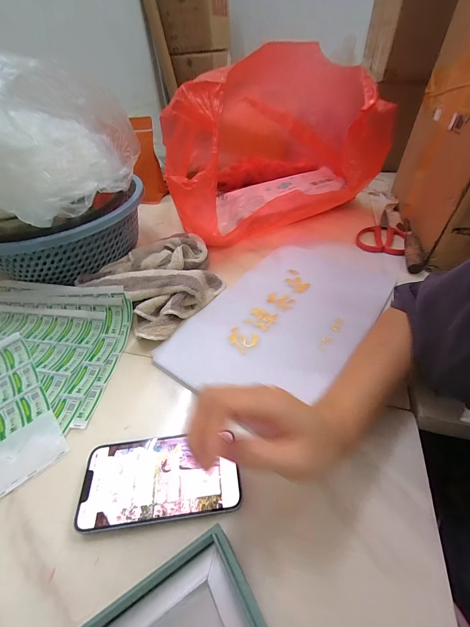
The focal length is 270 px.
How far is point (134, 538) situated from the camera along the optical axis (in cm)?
23.4

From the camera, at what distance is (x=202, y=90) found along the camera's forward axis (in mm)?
420

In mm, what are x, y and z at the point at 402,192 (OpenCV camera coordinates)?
(389, -281, 630)

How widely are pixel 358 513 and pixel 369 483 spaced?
2.8cm

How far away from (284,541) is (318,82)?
2.462ft

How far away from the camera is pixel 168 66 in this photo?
186.7cm

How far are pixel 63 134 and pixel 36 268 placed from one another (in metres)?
0.20

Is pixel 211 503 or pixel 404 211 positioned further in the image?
pixel 404 211

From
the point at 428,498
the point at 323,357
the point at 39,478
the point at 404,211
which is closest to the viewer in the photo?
the point at 428,498

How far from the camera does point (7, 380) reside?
340 mm

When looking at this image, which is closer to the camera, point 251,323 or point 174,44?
point 251,323

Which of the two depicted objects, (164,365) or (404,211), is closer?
(164,365)

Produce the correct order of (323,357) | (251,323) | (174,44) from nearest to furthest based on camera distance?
(323,357), (251,323), (174,44)

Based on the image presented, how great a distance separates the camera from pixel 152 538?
0.23m

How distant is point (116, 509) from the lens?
9.39 inches

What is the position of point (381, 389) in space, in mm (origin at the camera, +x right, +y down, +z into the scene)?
(137, 70, 253)

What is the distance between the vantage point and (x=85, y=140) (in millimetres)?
422

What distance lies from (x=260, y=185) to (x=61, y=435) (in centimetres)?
63.0

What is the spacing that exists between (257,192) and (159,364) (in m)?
0.49

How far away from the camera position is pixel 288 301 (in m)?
0.42

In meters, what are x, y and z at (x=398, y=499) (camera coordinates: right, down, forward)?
(0.147, 0.167, 0.244)

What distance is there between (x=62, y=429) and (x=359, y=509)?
1.009ft

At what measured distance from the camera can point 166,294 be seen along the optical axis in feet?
1.33
